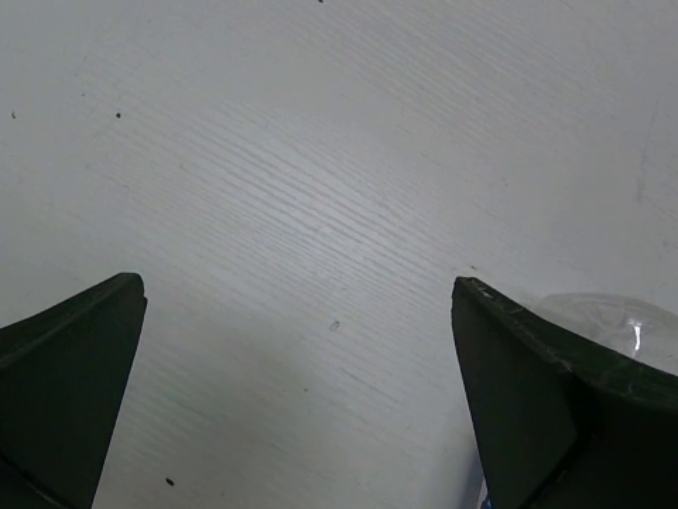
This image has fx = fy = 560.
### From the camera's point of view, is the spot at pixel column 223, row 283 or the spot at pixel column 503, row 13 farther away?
the spot at pixel column 503, row 13

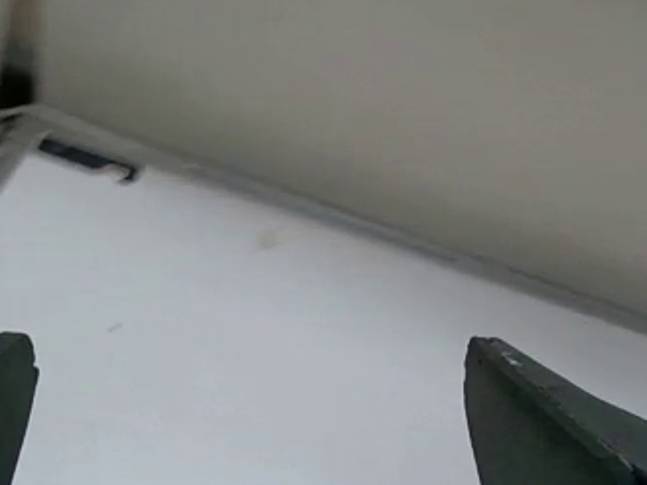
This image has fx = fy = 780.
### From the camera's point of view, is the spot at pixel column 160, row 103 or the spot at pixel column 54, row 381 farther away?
the spot at pixel column 160, row 103

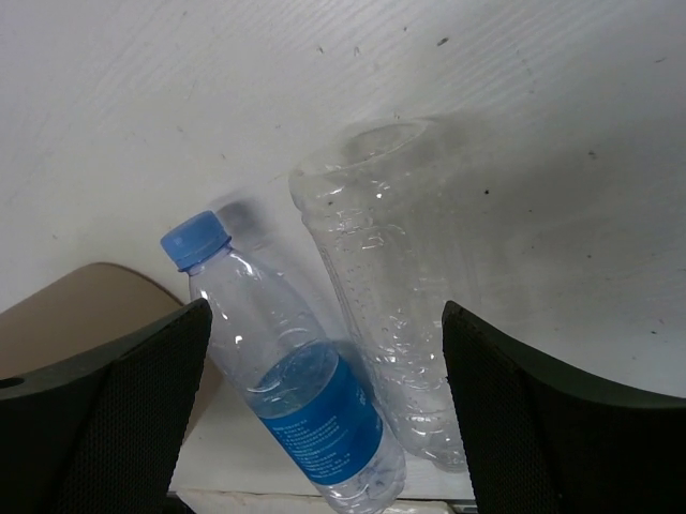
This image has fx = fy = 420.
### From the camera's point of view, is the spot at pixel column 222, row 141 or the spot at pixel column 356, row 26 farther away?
the spot at pixel column 222, row 141

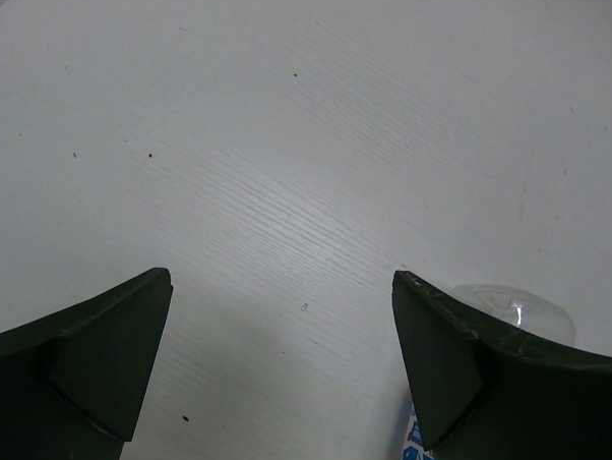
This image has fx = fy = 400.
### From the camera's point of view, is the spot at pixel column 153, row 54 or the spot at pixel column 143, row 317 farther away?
the spot at pixel column 153, row 54

